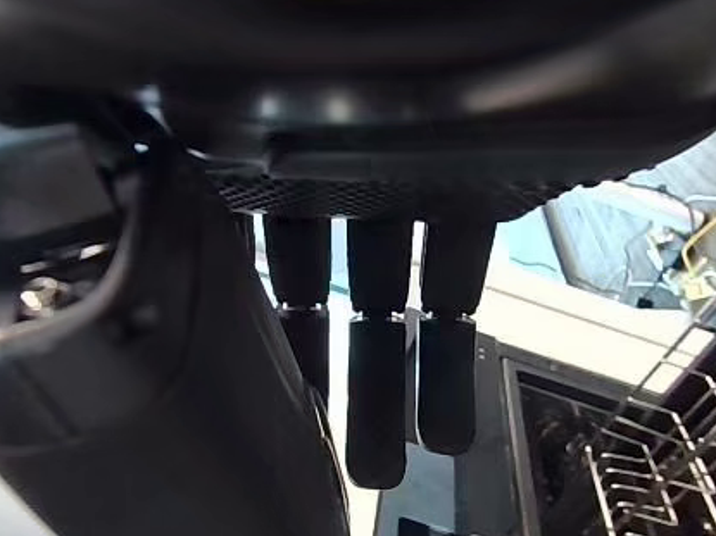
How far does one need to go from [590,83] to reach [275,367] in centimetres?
5.0

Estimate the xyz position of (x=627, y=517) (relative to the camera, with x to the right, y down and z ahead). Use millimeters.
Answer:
(216, 202, 403)

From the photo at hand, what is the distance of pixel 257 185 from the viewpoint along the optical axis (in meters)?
0.08

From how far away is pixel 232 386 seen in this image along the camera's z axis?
6.1 centimetres

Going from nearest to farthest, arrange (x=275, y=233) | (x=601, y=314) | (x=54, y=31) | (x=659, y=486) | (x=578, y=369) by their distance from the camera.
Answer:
(x=54, y=31), (x=275, y=233), (x=659, y=486), (x=578, y=369), (x=601, y=314)

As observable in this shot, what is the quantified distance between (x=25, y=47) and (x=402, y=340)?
4.33 inches

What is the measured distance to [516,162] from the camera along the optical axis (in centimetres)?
6.1

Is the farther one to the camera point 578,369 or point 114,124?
point 578,369

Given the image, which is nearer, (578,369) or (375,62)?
(375,62)

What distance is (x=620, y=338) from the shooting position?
588mm

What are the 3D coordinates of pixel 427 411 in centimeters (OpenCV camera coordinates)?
(1.9, 3.9, 13.7)

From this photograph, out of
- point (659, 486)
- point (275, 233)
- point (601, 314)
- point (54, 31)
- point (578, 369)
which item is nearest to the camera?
point (54, 31)

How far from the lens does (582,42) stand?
0.05 meters

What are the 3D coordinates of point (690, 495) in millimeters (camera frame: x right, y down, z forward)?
(281, 193, 423)

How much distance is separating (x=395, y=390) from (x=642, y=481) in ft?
1.35

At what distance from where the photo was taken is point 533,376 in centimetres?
49.4

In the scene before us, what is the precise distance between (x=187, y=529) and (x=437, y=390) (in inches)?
3.43

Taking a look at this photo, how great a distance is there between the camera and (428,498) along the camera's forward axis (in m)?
0.34

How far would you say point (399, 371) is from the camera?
0.452 feet

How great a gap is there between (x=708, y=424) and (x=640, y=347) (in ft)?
0.48

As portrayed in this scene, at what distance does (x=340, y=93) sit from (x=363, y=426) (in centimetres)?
10.1

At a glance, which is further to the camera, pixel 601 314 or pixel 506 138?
pixel 601 314

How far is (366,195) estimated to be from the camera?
86 millimetres
